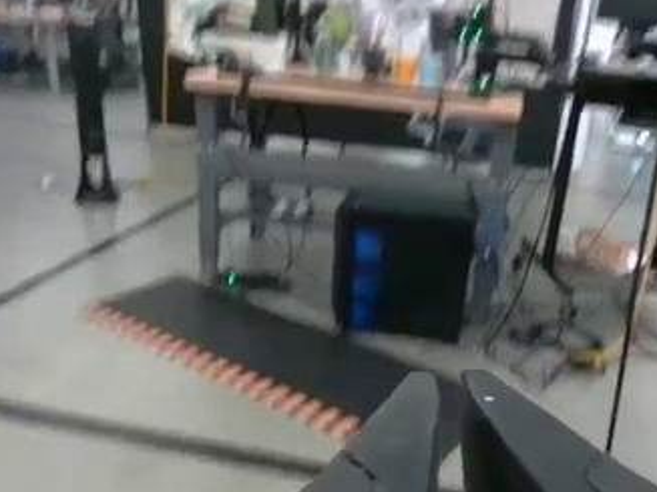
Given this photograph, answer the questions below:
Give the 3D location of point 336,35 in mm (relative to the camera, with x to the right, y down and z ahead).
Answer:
(35, -763, 2415)

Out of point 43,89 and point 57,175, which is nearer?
point 57,175

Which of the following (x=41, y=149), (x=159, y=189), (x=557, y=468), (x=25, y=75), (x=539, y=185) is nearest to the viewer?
(x=557, y=468)

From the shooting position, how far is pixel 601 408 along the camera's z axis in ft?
6.414

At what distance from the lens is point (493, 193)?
2.288 meters

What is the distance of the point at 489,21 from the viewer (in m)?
2.649

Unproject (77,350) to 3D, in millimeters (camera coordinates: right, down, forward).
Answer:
(-803, 339, 2141)

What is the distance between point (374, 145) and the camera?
3212 mm

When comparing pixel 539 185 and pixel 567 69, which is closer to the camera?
pixel 567 69

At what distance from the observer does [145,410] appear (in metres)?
1.850

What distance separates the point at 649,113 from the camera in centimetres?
242.5

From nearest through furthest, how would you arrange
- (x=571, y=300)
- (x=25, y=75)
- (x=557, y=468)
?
1. (x=557, y=468)
2. (x=571, y=300)
3. (x=25, y=75)

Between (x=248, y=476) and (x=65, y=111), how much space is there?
15.209 ft

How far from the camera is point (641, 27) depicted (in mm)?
2283

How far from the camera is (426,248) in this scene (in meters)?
2.197

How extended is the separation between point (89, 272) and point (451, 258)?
148.4 cm

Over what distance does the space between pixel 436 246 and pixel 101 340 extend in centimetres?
116.7

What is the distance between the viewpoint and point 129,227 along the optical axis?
323.0 centimetres

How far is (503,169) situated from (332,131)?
1.016 metres

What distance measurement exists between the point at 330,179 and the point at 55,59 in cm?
431.1

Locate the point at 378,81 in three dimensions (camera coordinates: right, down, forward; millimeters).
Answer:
(212, -674, 2714)

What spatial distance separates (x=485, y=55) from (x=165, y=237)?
5.435 ft
